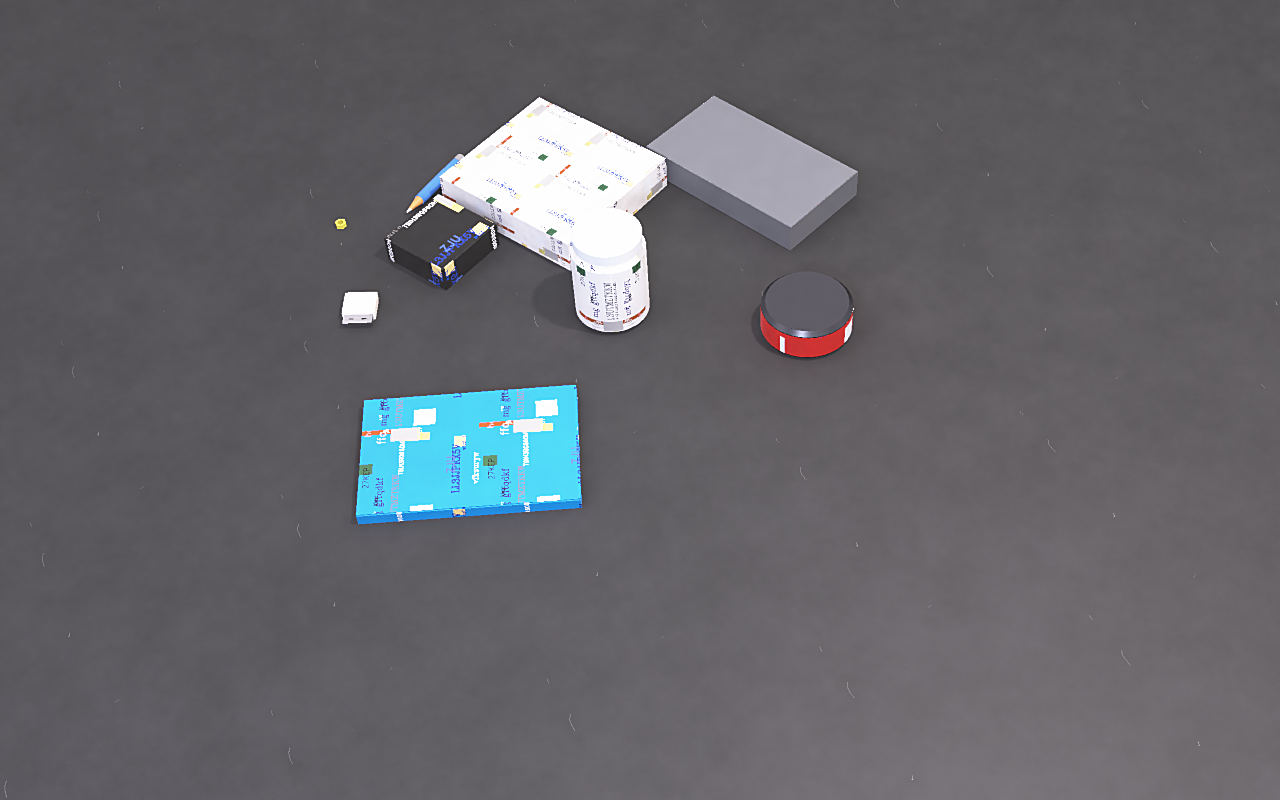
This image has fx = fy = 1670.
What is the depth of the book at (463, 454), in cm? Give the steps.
Physical size ≈ 19.2 cm
Edge pixels: (360, 462), (578, 446)
Apparent size = √((578 - 360)² + (462 - 446)²) = 219 px
Distance from the camera = focal length · physical size / apparent size = 1670 · 19.2 / 219 = 146.4 cm
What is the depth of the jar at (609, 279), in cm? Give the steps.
Physical size ≈ 11.4 cm
Edge pixels: (605, 209), (613, 331)
Apparent size = √((613 - 605)² + (331 - 209)²) = 122 px
Distance from the camera = focal length · physical size / apparent size = 1670 · 11.4 / 122 = 156.0 cm
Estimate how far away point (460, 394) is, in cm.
151.0
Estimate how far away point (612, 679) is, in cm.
131.8
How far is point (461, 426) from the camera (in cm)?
148.4
